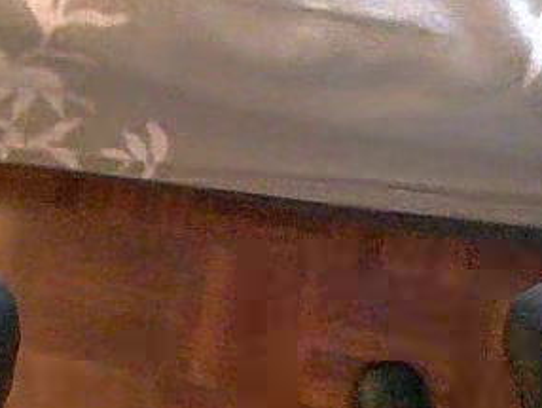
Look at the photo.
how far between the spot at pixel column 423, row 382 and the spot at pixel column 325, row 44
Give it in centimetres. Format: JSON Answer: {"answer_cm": 45.1}
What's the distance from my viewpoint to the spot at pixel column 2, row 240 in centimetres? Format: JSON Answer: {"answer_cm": 66.9}
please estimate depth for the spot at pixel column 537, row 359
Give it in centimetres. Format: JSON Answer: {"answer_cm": 9.8}
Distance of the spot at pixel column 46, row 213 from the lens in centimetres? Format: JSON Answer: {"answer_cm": 67.3}
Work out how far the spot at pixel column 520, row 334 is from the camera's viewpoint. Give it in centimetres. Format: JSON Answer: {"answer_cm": 10.3}
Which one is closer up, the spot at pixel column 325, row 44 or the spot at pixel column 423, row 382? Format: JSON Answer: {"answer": "spot at pixel column 325, row 44"}
